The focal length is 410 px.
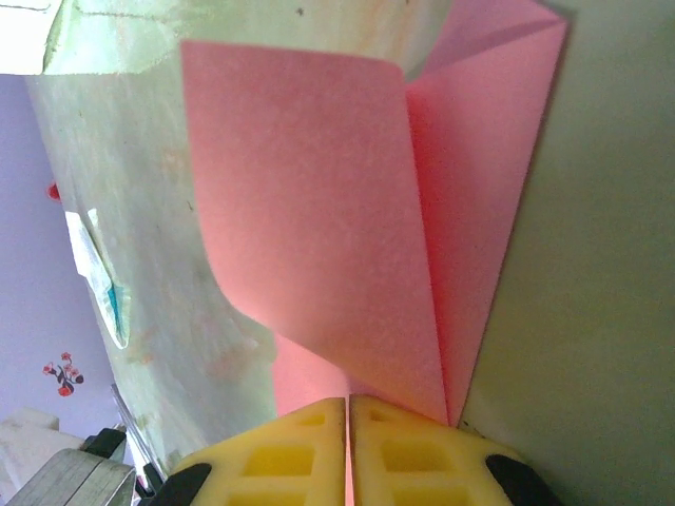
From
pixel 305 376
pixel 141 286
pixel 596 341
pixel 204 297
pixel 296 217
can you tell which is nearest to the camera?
pixel 596 341

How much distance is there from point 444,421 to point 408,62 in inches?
2.42

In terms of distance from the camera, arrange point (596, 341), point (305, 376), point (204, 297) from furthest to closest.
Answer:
point (204, 297) > point (305, 376) > point (596, 341)

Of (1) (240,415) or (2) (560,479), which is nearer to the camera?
(2) (560,479)

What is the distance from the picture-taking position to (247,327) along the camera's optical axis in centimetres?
13.9

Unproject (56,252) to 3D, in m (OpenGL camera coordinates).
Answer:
(-0.414, 0.002, -0.593)

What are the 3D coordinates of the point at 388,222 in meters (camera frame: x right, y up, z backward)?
(0.008, 0.005, -0.068)

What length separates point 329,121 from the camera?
65mm

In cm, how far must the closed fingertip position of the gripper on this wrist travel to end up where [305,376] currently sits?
2.4

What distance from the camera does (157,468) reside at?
47.7cm

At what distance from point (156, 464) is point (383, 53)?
0.543 meters

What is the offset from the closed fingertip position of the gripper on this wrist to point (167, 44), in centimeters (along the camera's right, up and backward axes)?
(-5.7, 10.4, -3.8)

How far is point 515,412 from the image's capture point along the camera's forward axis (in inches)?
2.50

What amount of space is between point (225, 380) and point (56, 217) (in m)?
0.558

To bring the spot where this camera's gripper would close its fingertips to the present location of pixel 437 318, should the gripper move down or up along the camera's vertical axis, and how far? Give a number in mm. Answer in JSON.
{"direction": "up", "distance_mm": 25}

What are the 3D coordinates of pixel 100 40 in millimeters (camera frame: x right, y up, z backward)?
(-112, 99, -189)

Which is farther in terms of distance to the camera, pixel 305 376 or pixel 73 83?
pixel 73 83

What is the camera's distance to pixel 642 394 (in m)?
0.049

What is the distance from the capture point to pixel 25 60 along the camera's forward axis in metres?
0.313

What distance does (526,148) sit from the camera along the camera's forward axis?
5.2 centimetres

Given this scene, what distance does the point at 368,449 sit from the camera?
2.62 inches

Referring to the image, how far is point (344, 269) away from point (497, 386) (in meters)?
0.031

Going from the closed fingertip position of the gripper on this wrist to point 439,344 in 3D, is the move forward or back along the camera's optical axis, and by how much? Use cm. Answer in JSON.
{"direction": "back", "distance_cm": 2.0}

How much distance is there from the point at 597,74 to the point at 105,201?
306 millimetres

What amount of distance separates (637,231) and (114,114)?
8.90 inches

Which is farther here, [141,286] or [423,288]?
[141,286]

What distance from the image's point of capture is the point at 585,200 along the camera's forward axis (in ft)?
0.157
